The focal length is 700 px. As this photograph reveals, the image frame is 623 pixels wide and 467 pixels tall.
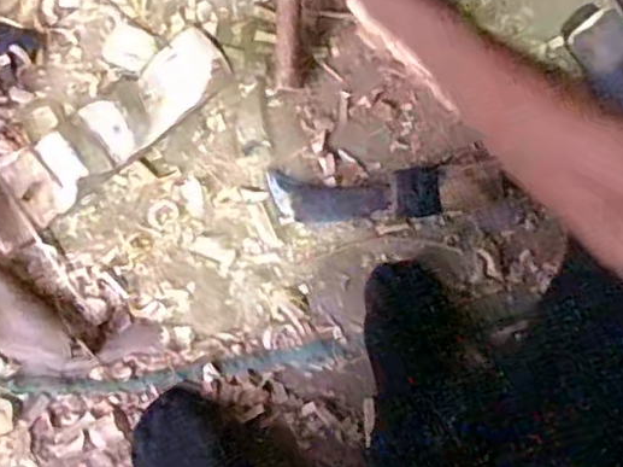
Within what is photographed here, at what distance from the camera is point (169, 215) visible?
2.411 feet

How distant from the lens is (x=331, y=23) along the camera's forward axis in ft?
2.591

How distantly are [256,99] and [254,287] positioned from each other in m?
0.207

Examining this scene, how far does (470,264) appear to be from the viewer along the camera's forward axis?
0.739 meters

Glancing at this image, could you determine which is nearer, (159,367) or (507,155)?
(507,155)

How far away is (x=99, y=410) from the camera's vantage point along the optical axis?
0.690 m

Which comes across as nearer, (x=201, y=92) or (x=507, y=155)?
(x=507, y=155)

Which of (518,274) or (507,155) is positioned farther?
(518,274)

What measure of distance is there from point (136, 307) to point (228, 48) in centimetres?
30.1

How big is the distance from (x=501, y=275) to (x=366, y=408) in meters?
0.196

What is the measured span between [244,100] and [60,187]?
0.712ft

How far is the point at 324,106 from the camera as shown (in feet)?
2.534

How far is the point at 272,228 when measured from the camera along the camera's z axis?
739mm

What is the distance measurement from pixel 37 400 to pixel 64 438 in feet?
0.155

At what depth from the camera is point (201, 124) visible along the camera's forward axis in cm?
75.8

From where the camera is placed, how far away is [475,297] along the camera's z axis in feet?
2.420

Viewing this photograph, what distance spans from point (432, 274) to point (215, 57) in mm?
318

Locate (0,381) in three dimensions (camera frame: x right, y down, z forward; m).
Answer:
(-0.314, 0.150, 0.684)

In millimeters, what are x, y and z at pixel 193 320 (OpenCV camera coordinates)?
(-121, 89, 710)

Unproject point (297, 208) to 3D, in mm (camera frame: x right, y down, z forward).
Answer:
(-16, -27, 745)

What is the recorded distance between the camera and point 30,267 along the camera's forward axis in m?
0.696
